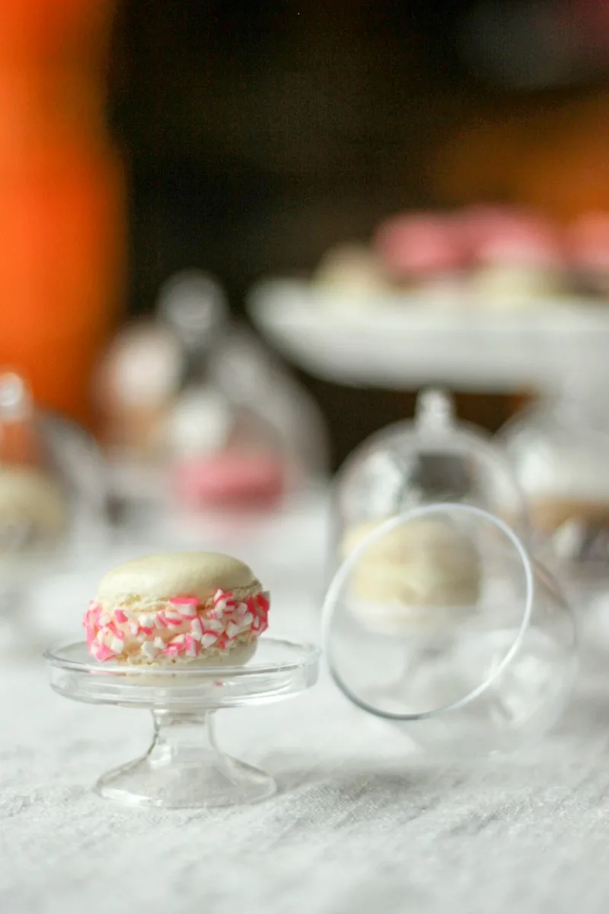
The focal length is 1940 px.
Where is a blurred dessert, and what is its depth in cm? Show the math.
Position in the image: (412, 571)
Edge pixels: (352, 579), (477, 562)
Size in the image = √((477 - 352)² + (579 - 562)²) = 126 px
Physical size ≈ 4.0 cm
Distance = focal length · physical size / size in the image = 1940 · 4.0 / 126 = 61.6 cm
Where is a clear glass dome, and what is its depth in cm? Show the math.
Position in the image: (451, 631)
Edge pixels: (356, 548), (553, 721)
Size in the image = √((553 - 356)² + (721 - 548)²) = 262 px
Physical size ≈ 8.0 cm
Distance = focal length · physical size / size in the image = 1940 · 8.0 / 262 = 59.2 cm
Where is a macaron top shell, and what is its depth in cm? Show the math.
Position in the image: (177, 577)
Edge pixels: (100, 583), (254, 574)
Size in the image = √((254 - 100)² + (583 - 574)²) = 154 px
Physical size ≈ 4.0 cm
Distance = focal length · physical size / size in the image = 1940 · 4.0 / 154 = 50.4 cm
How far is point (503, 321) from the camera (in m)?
0.926
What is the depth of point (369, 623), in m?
0.608
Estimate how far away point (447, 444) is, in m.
0.727
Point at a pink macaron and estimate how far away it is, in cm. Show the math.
Position in the image: (231, 480)
Edge pixels: (175, 483), (286, 478)
Size in the image = √((286 - 175)² + (483 - 478)²) = 111 px
Physical size ≈ 5.0 cm
Distance = focal length · physical size / size in the image = 1940 · 5.0 / 111 = 87.4 cm
